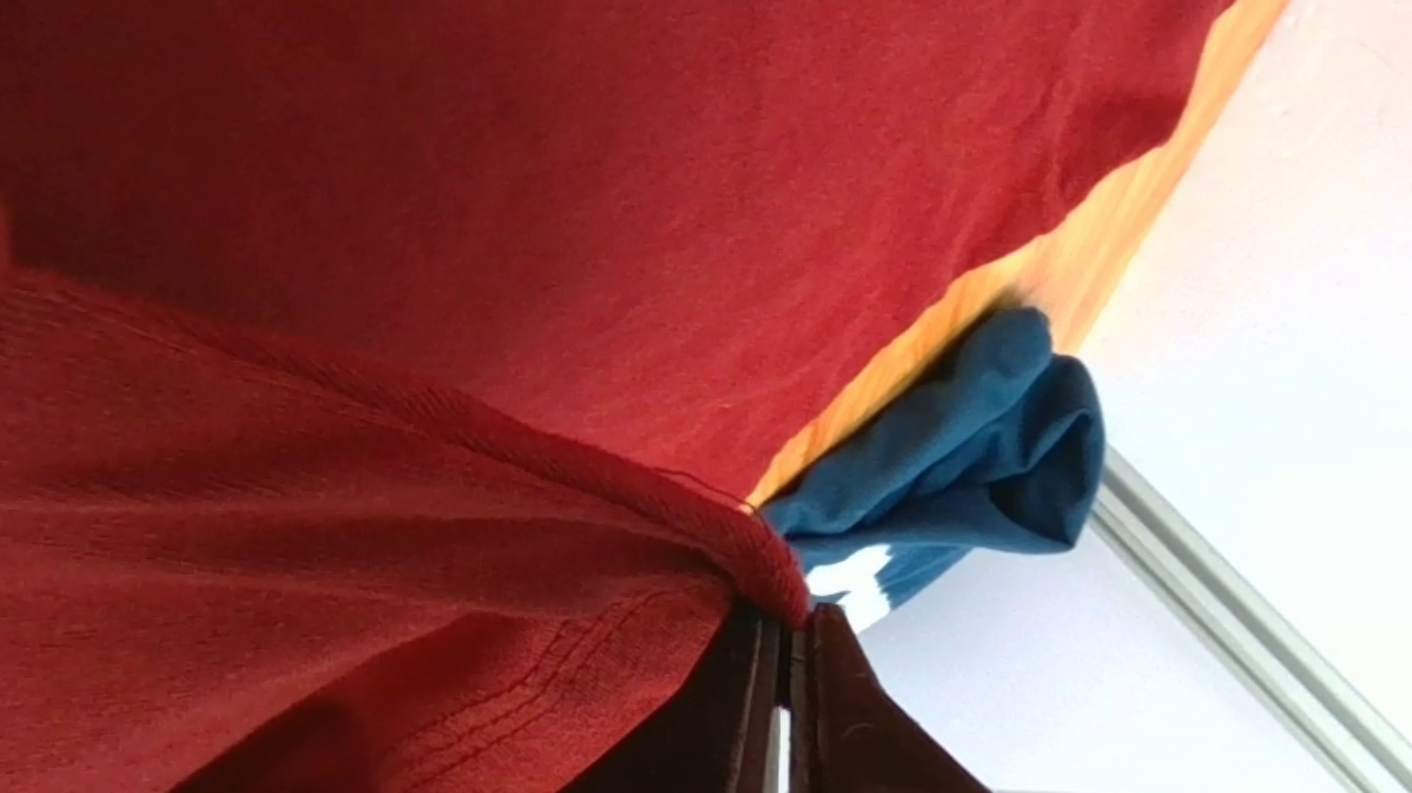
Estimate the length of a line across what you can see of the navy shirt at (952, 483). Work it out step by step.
Physical span: about 7.0 cm
Edge pixels: (888, 406), (1011, 553)
Span in the image = sqrt((1011 - 888)^2 + (553 - 406)^2) = 192 px
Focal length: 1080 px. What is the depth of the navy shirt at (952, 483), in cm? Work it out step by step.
Depth = focal length * physical span / span in the image = 1080 * 7.0 / 192 = 39.4 cm
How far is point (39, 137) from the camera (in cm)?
10.1
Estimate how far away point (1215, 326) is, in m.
0.470
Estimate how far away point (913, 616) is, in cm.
58.9
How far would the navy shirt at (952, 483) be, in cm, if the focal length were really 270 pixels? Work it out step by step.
Depth = focal length * physical span / span in the image = 270 * 7.0 / 192 = 9.8 cm
